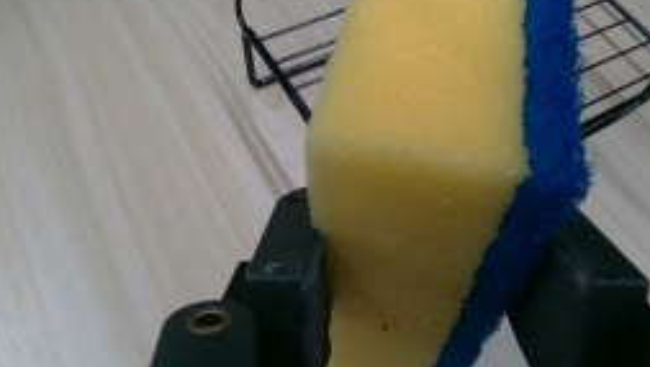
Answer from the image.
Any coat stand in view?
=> No
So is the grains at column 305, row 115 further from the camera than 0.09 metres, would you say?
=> No grains in view
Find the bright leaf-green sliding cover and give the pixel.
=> No bright leaf-green sliding cover in view
